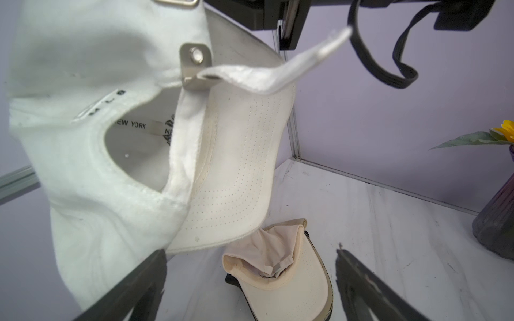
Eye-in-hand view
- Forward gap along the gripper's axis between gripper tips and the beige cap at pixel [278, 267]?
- 19.1 cm
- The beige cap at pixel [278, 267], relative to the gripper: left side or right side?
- right
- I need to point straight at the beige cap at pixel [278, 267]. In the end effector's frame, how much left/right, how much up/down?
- right by 5.7 cm and down by 29.3 cm
